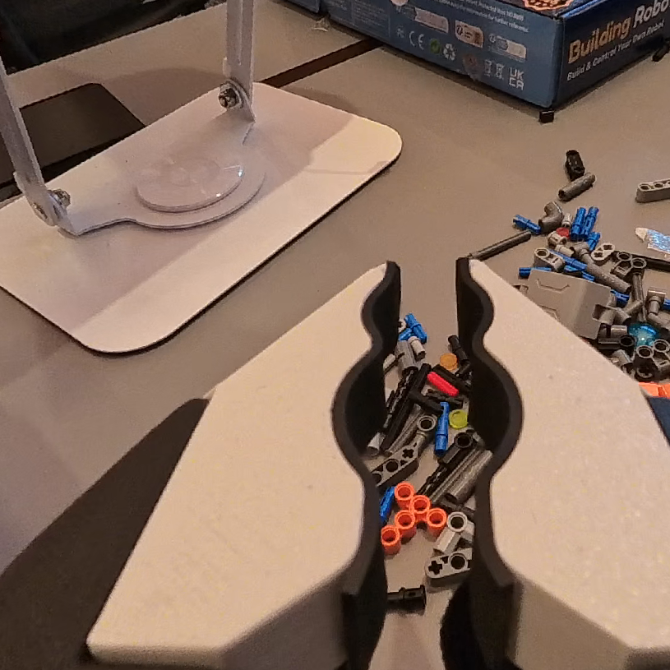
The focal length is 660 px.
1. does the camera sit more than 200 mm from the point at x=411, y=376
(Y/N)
Y
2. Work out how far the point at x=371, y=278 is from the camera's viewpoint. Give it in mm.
approx. 125 mm
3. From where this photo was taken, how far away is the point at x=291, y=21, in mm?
approx. 574 mm
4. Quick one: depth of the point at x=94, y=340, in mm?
approx. 335 mm
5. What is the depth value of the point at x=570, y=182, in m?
approx. 0.355 m
